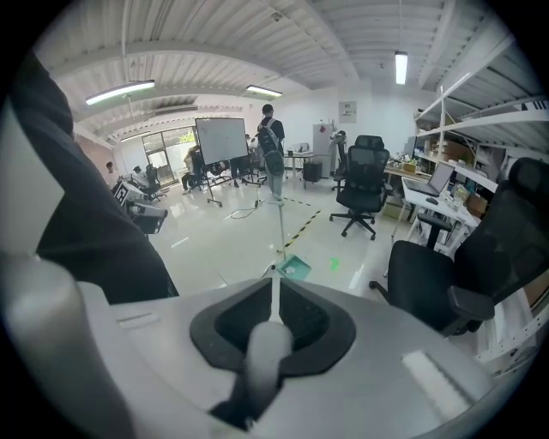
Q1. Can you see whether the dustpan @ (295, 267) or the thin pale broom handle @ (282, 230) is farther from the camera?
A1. the dustpan

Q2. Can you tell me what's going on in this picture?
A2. It's a wide fisheye view of a bright office or workshop with a white floor, black office chairs, desks, shelves, a whiteboard and a few people.

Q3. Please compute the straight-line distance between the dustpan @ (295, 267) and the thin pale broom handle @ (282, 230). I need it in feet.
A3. 1.5ft

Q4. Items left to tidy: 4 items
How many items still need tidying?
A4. 4 items

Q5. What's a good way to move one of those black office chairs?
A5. Hold it by the backrest and roll it gently on its wheels.

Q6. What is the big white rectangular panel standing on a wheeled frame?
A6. A whiteboard

